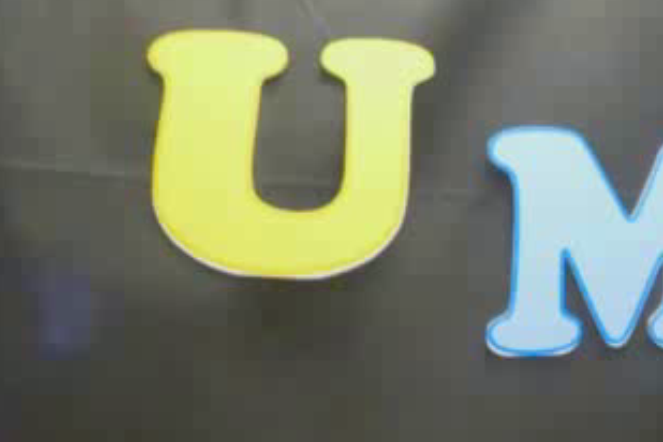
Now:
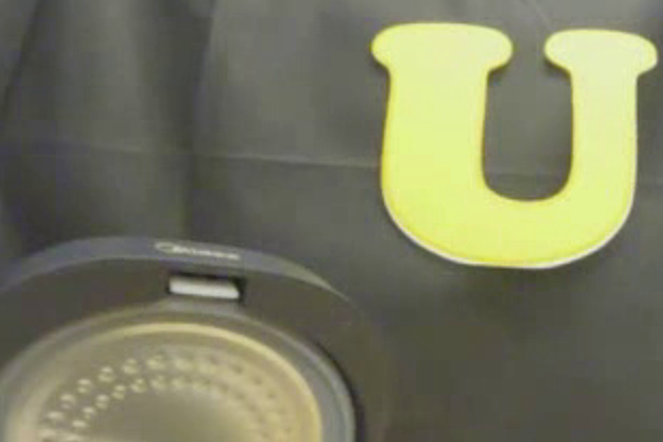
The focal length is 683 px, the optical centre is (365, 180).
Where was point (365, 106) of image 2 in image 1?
[138, 114]
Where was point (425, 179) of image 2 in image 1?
[196, 188]
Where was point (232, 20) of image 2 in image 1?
[11, 24]
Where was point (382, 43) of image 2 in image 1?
[158, 50]
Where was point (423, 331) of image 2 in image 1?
[197, 343]
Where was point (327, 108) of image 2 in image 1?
[100, 115]
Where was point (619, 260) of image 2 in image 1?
[394, 270]
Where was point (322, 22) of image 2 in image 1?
[101, 27]
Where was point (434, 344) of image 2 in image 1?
[208, 356]
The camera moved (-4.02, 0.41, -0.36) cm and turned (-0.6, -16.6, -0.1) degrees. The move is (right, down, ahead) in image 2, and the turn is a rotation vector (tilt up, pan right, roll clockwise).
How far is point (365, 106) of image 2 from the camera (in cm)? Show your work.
Match in image 1: (138, 114)
Lens distortion: too large to triangulate
Estimated depth ≈ 88.0 cm
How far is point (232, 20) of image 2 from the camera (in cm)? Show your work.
Match in image 1: (11, 24)
Lens distortion: too large to triangulate
Estimated depth ≈ 94.0 cm
